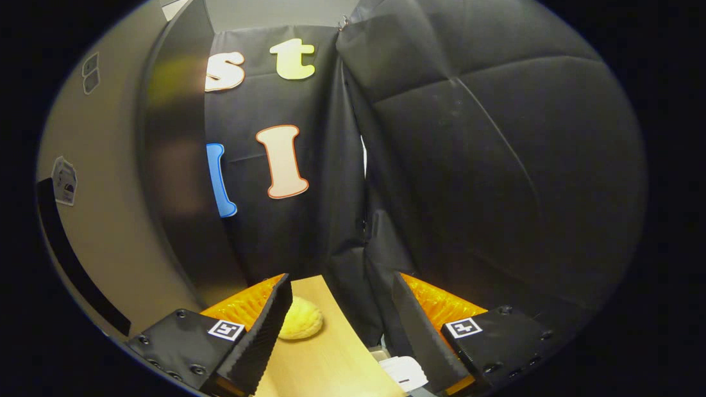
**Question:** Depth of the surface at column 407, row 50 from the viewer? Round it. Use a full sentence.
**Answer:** The depth of the surface at column 407, row 50 is 34 centimeters.

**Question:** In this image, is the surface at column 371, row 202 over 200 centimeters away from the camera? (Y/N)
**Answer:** N.

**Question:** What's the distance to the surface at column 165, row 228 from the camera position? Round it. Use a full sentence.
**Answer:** As far as I can tell, the surface at column 165, row 228 is 19 centimeters from the camera.

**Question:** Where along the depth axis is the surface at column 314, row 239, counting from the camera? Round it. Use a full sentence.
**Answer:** The surface at column 314, row 239 has a depth from the camera of 81 centimeters.

